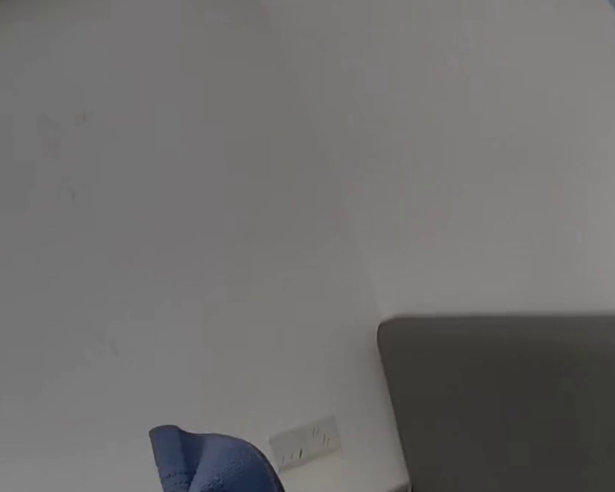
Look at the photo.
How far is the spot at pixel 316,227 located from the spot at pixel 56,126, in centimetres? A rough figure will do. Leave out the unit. 74
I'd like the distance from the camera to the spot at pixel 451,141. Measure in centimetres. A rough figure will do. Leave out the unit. 66
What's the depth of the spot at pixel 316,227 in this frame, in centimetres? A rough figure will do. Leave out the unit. 108
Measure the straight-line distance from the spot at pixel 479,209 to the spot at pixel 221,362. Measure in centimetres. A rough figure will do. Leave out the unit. 67
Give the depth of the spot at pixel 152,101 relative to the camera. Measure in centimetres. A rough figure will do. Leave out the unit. 104
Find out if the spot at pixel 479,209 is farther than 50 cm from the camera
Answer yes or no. Yes
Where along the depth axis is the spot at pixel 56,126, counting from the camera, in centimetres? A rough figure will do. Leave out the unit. 96
